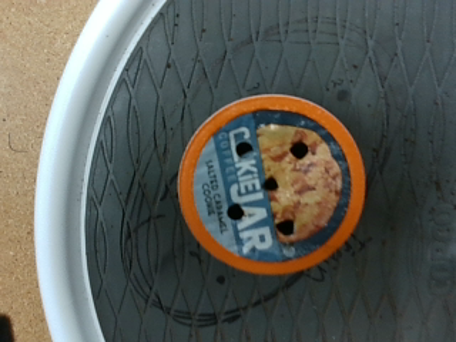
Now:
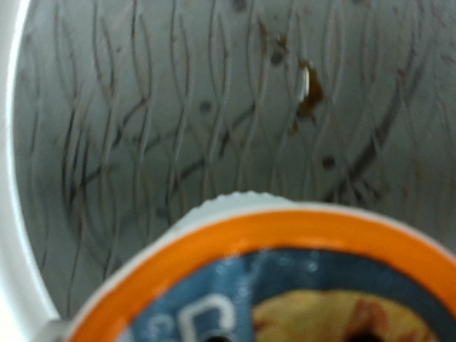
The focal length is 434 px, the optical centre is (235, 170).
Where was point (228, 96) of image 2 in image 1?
hidden
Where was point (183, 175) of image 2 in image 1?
hidden
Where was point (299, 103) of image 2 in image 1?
hidden
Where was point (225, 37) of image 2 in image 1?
hidden
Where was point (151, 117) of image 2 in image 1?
hidden
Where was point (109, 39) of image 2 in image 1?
[166, 124]
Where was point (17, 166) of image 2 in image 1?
[88, 212]
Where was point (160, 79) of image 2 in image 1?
hidden
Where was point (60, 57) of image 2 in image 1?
[130, 135]
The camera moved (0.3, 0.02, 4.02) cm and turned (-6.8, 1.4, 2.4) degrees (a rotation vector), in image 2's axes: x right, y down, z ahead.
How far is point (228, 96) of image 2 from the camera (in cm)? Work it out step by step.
In image 1: hidden, so can't triangulate
Depth by eye: about 11.9 cm
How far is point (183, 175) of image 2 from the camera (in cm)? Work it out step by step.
In image 1: hidden, so can't triangulate
Depth by eye: about 12.7 cm
